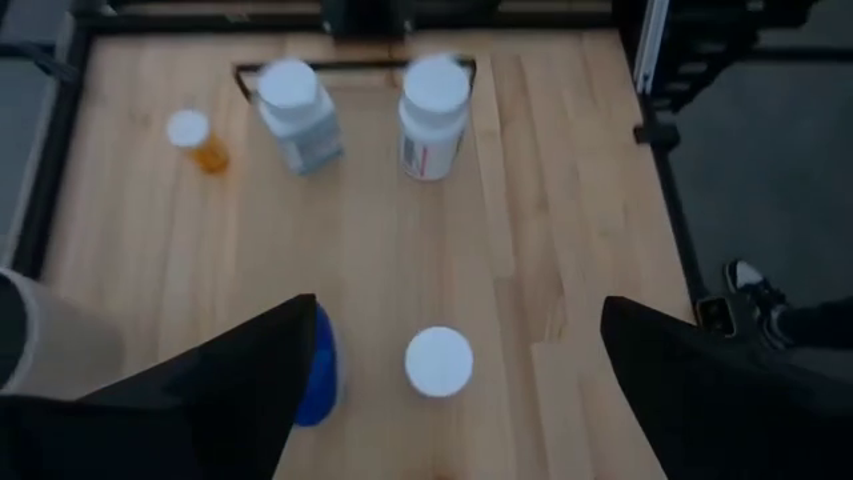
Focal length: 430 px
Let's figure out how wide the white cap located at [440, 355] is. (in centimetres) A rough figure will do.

4 cm.

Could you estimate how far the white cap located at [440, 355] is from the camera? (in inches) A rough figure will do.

10 in.

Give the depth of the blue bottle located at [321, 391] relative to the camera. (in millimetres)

225 mm.

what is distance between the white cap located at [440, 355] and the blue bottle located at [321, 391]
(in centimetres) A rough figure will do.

7 cm.

